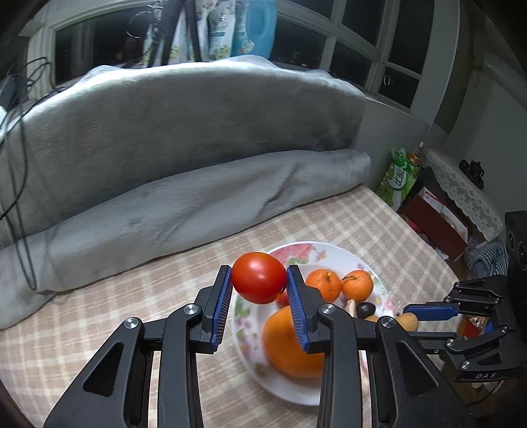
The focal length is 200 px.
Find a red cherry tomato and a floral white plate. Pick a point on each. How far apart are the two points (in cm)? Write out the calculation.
Red cherry tomato: pixel (259, 277), depth ≈ 10.3 cm
Floral white plate: pixel (312, 256), depth ≈ 22.8 cm
Gap across the image ≈ 6.3 cm
Depth gap = 22.8 − 10.3 = 12.5 cm
Total distance = √(gap across the image² + depth gap²) = √(6.3² + 12.5²) = 14.0 cm
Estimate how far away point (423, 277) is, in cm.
25.0
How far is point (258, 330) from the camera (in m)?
0.167
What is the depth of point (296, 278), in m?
0.104
